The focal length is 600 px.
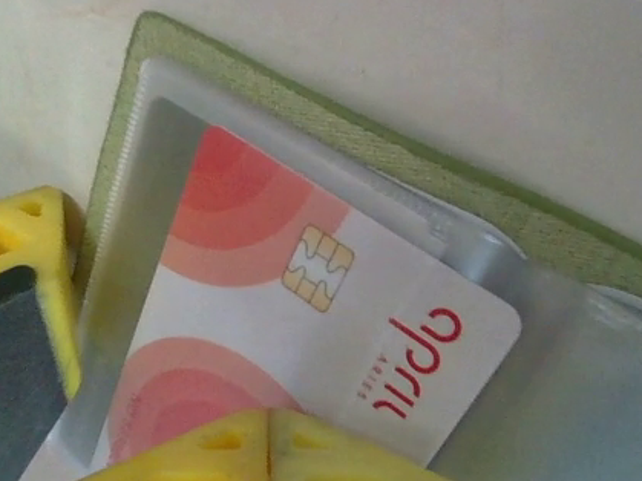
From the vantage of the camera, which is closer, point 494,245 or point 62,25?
point 494,245

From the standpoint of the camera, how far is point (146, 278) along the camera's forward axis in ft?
0.387

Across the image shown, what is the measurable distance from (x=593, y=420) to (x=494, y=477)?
17mm

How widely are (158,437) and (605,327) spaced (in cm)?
8.7

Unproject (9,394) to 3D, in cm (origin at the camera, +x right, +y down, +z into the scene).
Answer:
(-4.9, 2.4, 9.1)

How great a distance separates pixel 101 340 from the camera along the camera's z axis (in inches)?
5.08

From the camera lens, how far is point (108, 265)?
4.81 inches

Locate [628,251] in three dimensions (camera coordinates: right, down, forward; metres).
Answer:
(0.040, 0.001, 0.082)

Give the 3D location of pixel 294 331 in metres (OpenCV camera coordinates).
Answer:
(-0.005, 0.015, 0.102)

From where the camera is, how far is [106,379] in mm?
131

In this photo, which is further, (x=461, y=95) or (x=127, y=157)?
(x=127, y=157)

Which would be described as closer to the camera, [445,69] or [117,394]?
[445,69]

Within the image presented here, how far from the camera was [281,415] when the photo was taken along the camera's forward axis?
88 millimetres

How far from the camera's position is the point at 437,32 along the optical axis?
0.086m

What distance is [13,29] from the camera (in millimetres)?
119

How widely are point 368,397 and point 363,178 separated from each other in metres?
0.035

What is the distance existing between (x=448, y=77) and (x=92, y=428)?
0.111 m

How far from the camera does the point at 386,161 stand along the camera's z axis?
3.62 inches

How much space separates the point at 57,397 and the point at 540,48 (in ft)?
0.317

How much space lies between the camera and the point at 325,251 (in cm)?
9.7

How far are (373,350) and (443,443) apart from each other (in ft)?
0.059
